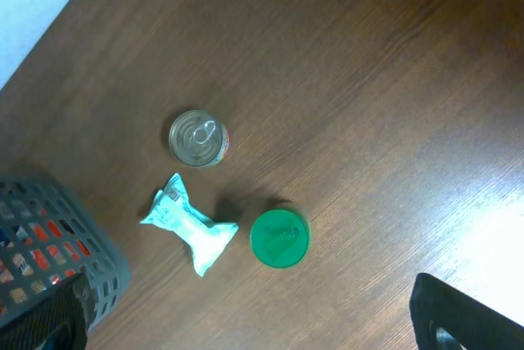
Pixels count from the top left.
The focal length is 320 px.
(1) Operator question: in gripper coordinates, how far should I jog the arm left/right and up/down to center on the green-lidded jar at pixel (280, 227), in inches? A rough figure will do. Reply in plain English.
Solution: To center the green-lidded jar at pixel (280, 227) on the tool axis, the gripper moves 1 in to the right and 5 in down.
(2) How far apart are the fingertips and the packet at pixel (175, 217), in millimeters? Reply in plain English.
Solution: The distance separating the packet at pixel (175, 217) from the fingertips is 337 mm.
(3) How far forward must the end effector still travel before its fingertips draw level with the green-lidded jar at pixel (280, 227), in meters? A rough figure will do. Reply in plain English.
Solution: Projected onto the approach axis, the distance from the fingertips to the green-lidded jar at pixel (280, 227) comes to 0.22 m.
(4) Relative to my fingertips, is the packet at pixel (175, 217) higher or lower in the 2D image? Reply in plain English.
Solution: The packet at pixel (175, 217) is higher in the 2D image.
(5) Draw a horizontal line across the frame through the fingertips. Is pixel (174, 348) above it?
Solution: No.
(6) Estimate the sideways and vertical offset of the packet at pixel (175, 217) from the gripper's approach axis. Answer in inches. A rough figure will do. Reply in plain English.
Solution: To line the gripper up with the packet at pixel (175, 217) in its own frame, it should move 4 in to the left and 6 in down.
